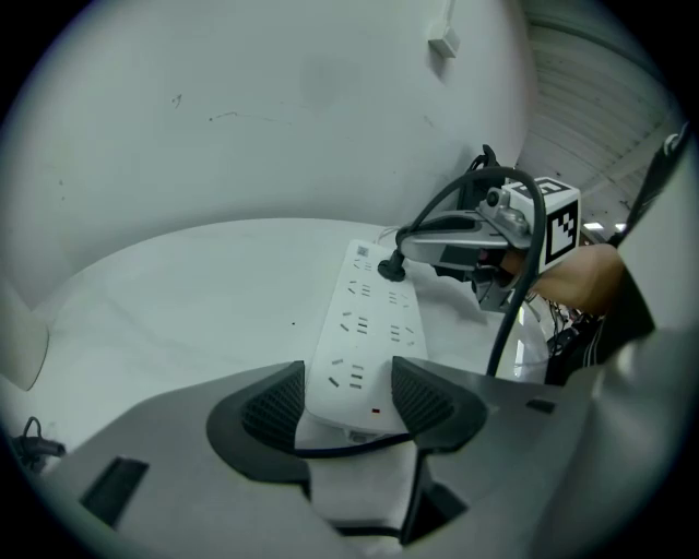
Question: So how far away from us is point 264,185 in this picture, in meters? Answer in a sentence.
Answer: The camera sees point 264,185 at a depth of 0.274 meters.

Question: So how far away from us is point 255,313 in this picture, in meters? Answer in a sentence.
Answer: The camera sees point 255,313 at a depth of 0.149 meters.

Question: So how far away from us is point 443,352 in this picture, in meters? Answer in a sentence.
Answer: The camera sees point 443,352 at a depth of 0.163 meters.

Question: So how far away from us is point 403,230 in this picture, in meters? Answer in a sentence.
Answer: The camera sees point 403,230 at a depth of 0.165 meters.

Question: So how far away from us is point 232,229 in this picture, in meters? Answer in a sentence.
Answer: The camera sees point 232,229 at a depth of 0.240 meters.

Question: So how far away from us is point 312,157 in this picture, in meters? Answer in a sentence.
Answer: The camera sees point 312,157 at a depth of 0.292 meters.

